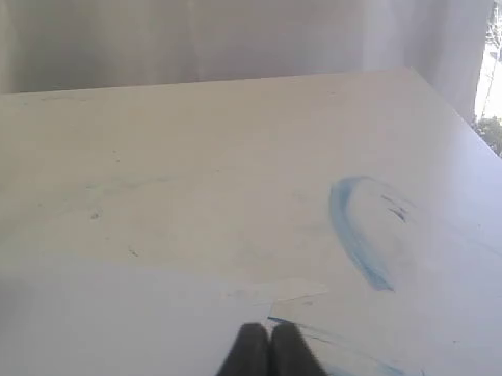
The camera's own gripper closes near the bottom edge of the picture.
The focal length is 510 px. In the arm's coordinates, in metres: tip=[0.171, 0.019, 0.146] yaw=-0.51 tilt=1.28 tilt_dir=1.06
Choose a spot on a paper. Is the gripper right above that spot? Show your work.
Paper: at (84, 353)
Spot straight below the gripper: below the image
Offset right in the image ≈ -0.108 m
Offset up in the image ≈ 0.130 m
Image right, in the arm's axes = (cos(yaw), sin(yaw)) = (cos(-0.51), sin(-0.51)) = (0.873, -0.488)
Image up, in the arm's axes = (-sin(yaw), cos(yaw)) = (0.488, 0.873)
Move = offset right · image right + offset up · image up = -0.108 · (0.873, -0.488) + 0.130 · (0.488, 0.873) = (-0.031, 0.166) m
Goal = tip + move = (0.171, 0.019) + (-0.031, 0.166) = (0.140, 0.185) m
Distance to move = √((-0.031)² + 0.166²) = 0.169 m
Lined up (within 0.02 m)? 0.169 ≥ 0.02, so no
